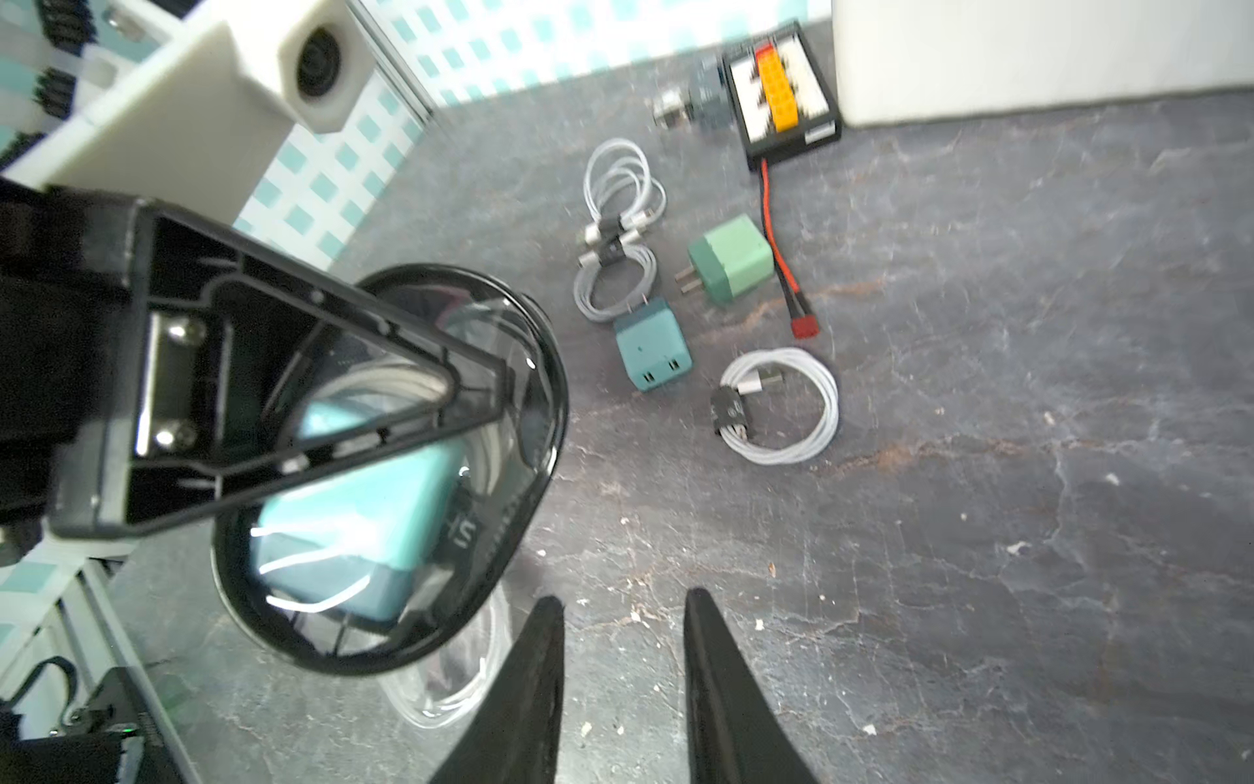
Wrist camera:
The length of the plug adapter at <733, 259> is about 66 mm.
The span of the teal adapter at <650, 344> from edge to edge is 41 mm.
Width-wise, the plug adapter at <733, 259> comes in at 46 mm.
